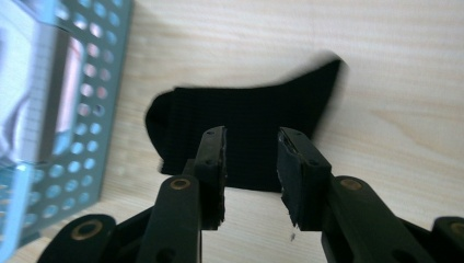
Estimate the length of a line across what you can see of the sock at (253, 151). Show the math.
True span ≈ 8.1 cm
Edge pixels: (242, 89), (260, 189)
Span in pixels = √((260 − 242)² + (189 − 89)²) = 102 px
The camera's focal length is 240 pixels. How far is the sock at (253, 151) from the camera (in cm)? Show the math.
Distance from the camera = focal length × true span ÷ span in pixels = 240 × 8.1 ÷ 102 = 19.1 cm
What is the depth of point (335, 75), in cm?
17.6
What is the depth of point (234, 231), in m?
0.198
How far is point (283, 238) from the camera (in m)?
0.190
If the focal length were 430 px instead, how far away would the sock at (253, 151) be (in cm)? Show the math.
Distance from the camera = focal length × true span ÷ span in pixels = 430 × 8.1 ÷ 102 = 34.1 cm
